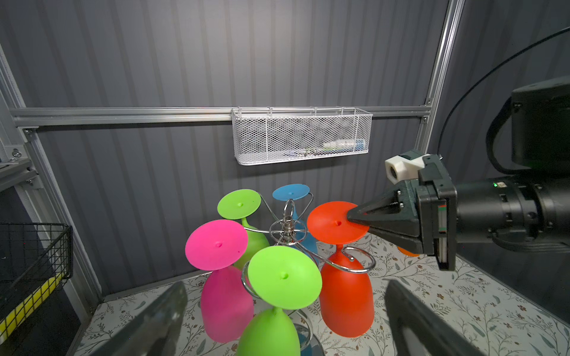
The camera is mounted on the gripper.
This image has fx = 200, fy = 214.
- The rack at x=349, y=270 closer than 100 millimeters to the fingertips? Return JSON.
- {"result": false}
